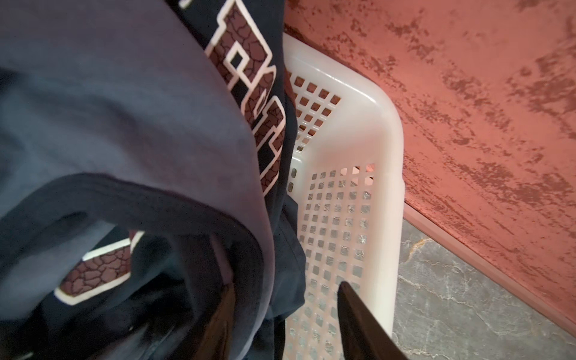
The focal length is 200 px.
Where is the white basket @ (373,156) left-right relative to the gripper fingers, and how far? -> Looks like 7.0 cm to the right.
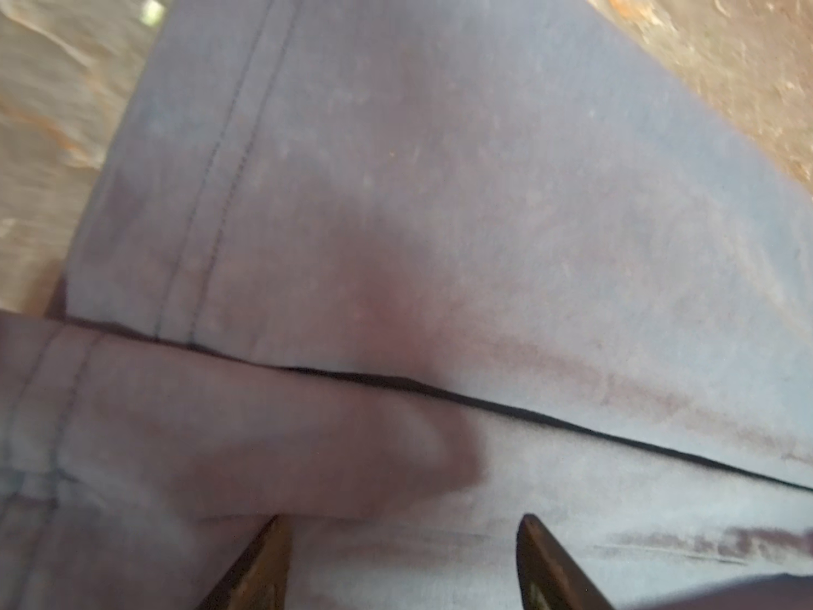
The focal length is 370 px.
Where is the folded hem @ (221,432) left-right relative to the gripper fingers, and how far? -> Looks like 4.3 cm to the left.
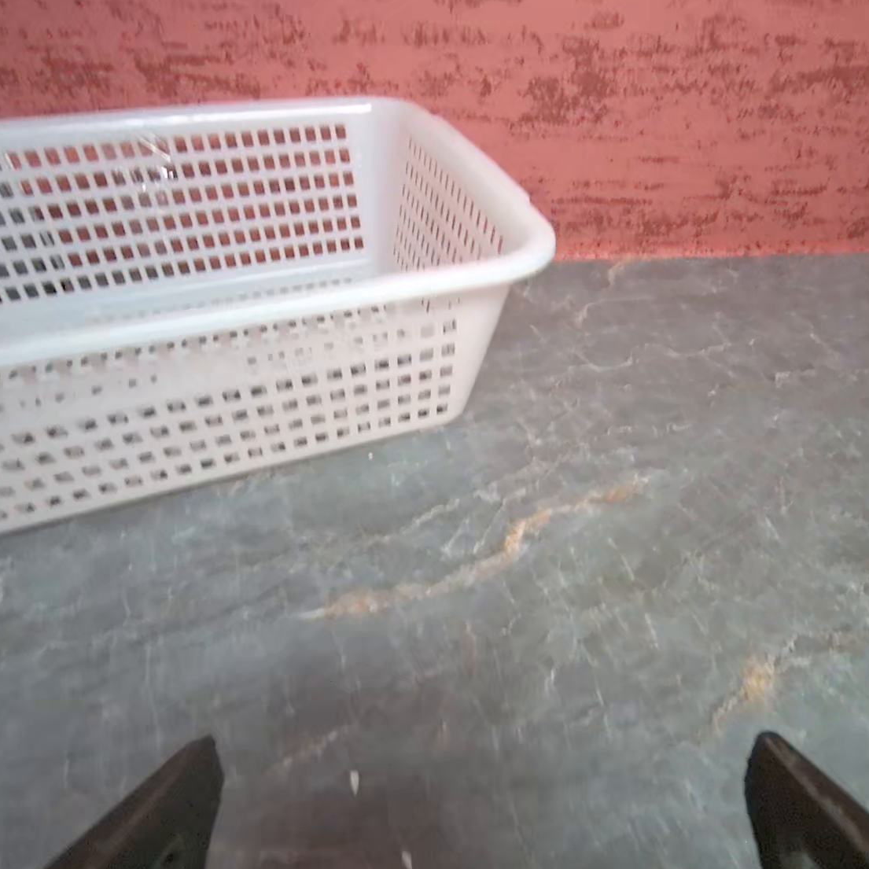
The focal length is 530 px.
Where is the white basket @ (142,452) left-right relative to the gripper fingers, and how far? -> Looks like 14.7 cm to the left.
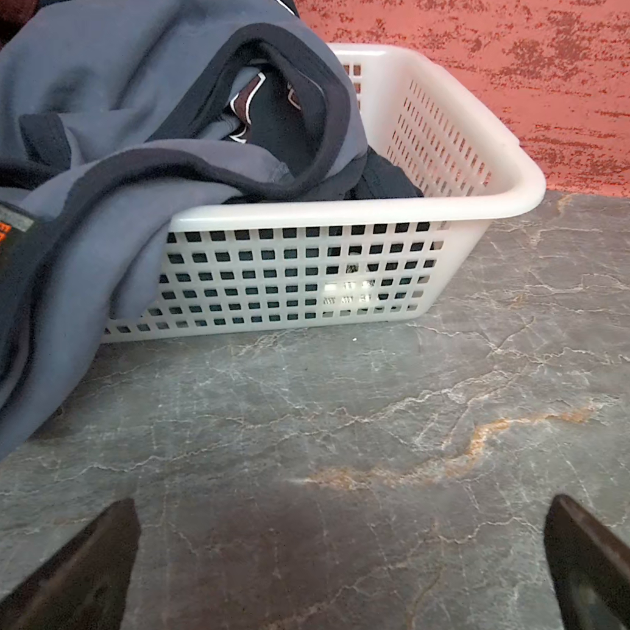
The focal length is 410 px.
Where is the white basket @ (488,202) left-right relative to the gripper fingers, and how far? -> Looks like 6.7 cm to the right.
